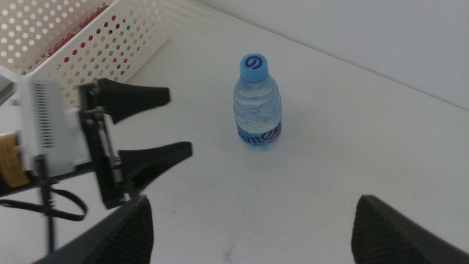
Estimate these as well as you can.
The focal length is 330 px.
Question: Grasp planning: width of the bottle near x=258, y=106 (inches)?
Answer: Around 2.4 inches.

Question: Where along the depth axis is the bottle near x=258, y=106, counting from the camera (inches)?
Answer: Around 16.0 inches.

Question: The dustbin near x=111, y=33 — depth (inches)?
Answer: Around 19.9 inches.

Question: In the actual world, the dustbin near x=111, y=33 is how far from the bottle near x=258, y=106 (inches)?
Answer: Around 10.4 inches.

